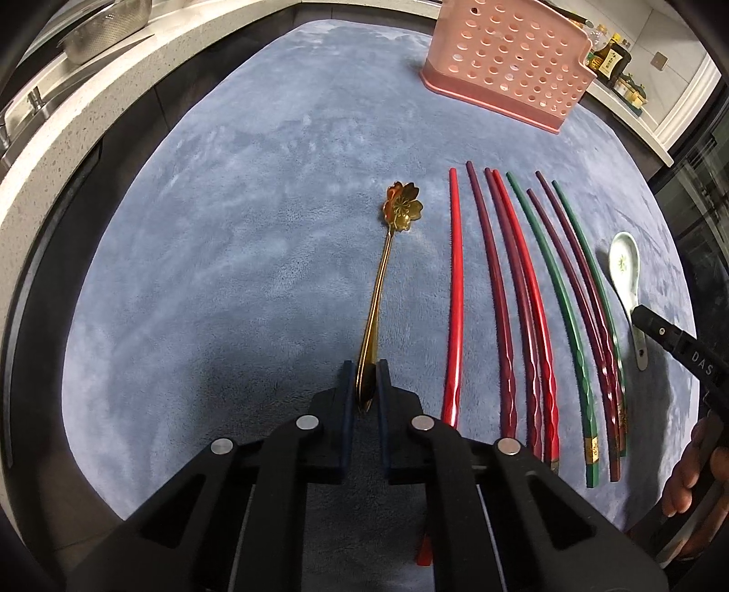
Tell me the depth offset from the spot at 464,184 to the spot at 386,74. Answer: approximately 2.1 inches
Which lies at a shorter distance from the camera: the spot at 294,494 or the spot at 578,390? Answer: the spot at 294,494
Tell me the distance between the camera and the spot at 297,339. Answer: approximately 4.9 inches
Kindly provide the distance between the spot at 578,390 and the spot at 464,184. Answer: approximately 6.2 inches
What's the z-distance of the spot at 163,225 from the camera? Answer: approximately 5.3 inches
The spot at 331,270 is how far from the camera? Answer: approximately 5.4 inches
